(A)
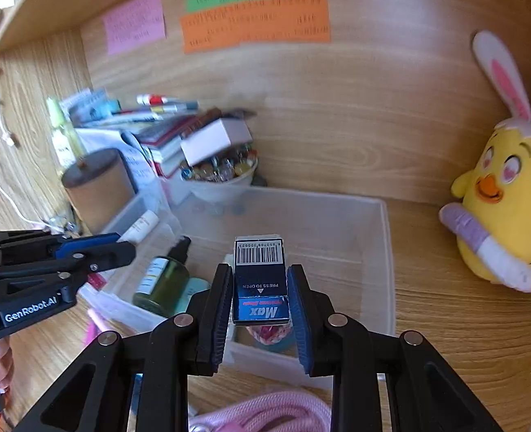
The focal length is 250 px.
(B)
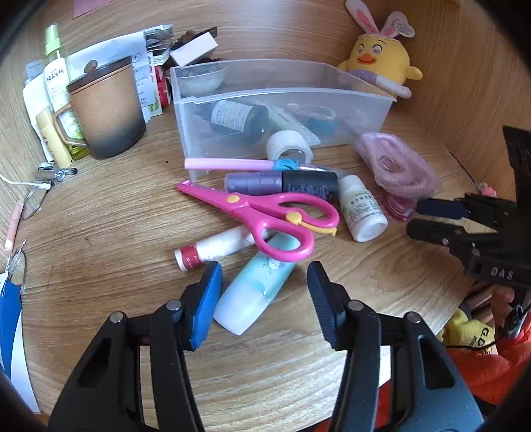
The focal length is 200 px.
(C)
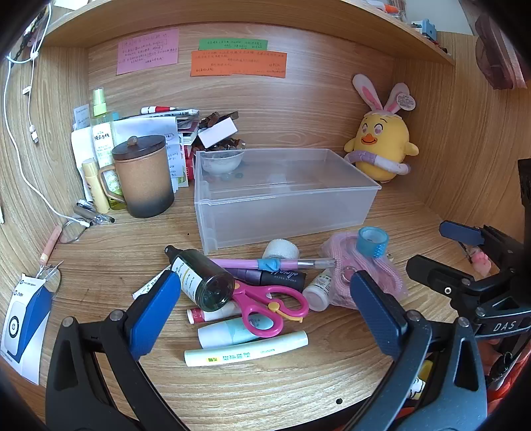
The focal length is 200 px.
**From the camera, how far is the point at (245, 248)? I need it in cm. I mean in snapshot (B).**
13.9 cm

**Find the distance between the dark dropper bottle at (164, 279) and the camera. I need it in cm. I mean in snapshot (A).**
21.1 cm

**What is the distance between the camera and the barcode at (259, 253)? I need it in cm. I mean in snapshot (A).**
13.1 cm

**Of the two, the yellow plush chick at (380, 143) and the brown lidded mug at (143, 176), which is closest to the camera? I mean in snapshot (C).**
the brown lidded mug

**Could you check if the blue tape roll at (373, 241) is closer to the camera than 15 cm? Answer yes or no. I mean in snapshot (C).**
no

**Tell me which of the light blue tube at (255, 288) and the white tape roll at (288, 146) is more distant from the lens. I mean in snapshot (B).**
the white tape roll

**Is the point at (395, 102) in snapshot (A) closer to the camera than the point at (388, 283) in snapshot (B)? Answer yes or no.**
no

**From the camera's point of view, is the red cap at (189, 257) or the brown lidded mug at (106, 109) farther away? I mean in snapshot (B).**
the brown lidded mug

